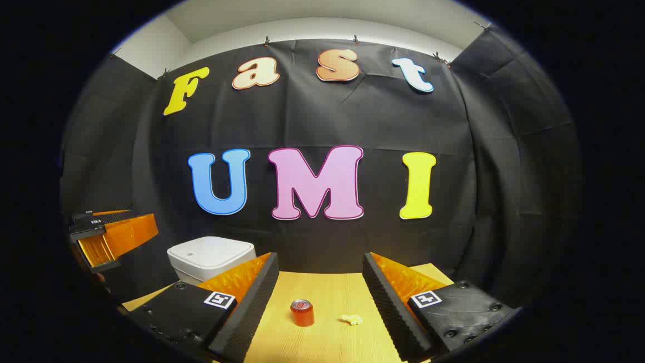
Seen from the camera, the spot at pixel (206, 239) lies at a depth of 41.4 centimeters.
Seen from the camera, the can seen at (302, 312) lies at a depth of 33.3 centimeters.
Seen from the camera, the bin seen at (210, 257) lies at a depth of 30.3 centimeters.
Seen from the camera, the worktop seen at (322, 290) lies at a depth of 55.9 centimeters.
